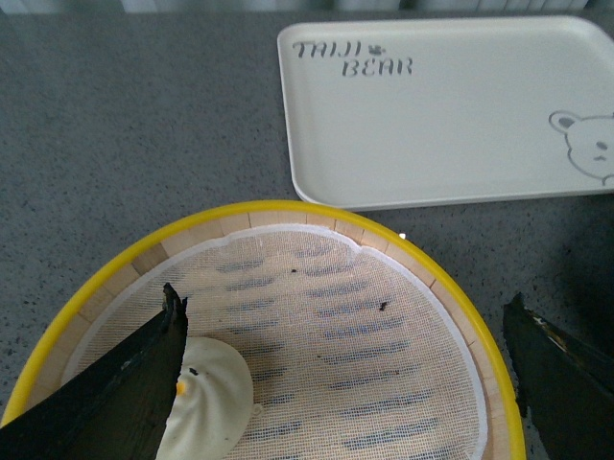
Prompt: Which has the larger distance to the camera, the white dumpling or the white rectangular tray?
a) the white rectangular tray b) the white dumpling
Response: a)

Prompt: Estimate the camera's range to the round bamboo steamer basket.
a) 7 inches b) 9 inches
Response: a)

